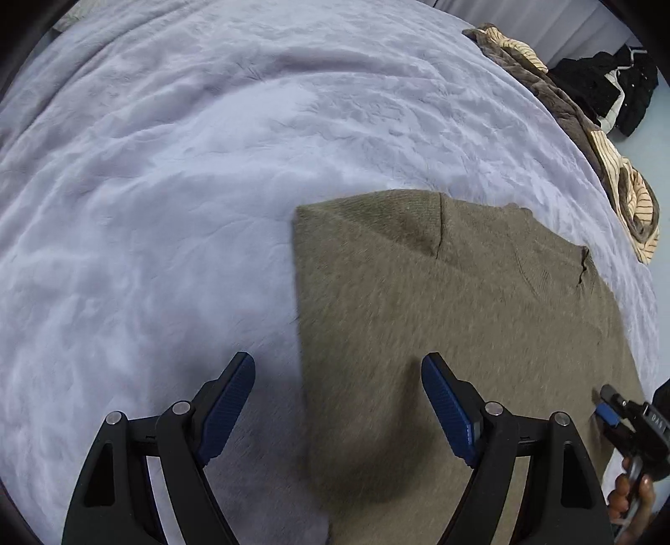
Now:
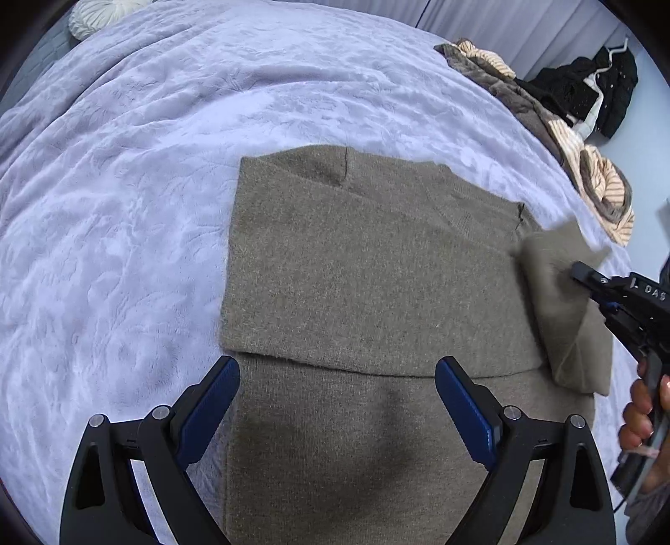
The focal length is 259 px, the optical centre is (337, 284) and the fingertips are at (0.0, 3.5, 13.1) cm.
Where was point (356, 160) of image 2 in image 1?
[453, 217]
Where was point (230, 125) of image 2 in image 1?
[258, 138]
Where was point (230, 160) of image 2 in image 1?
[272, 208]
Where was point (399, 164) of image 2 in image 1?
[493, 216]
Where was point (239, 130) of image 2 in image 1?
[275, 147]
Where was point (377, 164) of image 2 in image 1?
[472, 219]
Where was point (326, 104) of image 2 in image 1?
[391, 111]
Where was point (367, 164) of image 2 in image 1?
[463, 220]
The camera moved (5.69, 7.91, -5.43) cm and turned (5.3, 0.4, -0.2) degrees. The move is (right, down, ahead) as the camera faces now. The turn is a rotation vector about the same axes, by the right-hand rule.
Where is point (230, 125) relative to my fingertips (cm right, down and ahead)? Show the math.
In image 1: (258, 138)
Lens distortion: too large to triangulate
Depth ≈ 21.8 cm
Right of the camera ≈ -11.3 cm
Down from the camera ≈ -16.7 cm
From the fingertips = (right, down, depth) - fingertips = (-11.3, -16.7, 21.8) - (0.0, 3.5, 13.1) = (-11.3, -20.2, 8.7) cm
Between the fingers? no
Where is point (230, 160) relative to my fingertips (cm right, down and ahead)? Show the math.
In image 1: (272, 208)
Lens distortion: too large to triangulate
Depth ≈ 19.6 cm
Right of the camera ≈ -9.4 cm
Down from the camera ≈ -11.0 cm
From the fingertips = (right, down, depth) - fingertips = (-9.4, -11.0, 19.6) - (0.0, 3.5, 13.1) = (-9.4, -14.5, 6.5) cm
Between the fingers? no
